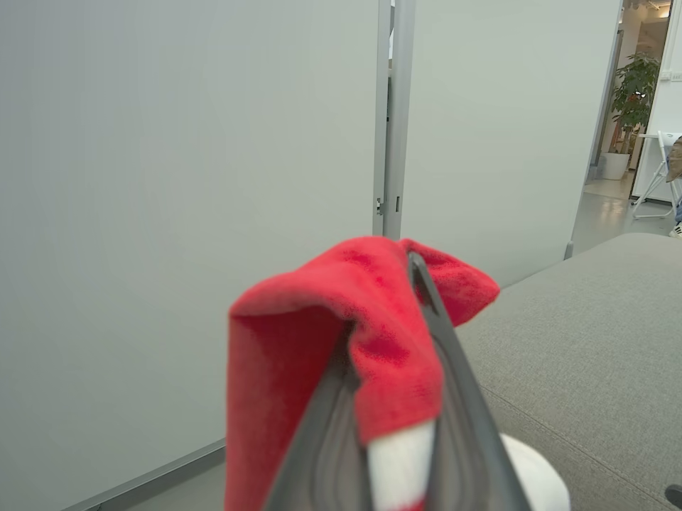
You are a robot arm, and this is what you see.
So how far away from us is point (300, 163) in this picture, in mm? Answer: about 591 millimeters
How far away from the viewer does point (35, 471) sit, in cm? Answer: about 51.7 centimeters
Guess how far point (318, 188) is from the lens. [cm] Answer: about 62.4 centimeters
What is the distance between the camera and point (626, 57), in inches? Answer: about 126.5 inches
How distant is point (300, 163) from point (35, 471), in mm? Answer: about 590 millimeters
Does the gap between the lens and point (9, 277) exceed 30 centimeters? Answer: yep
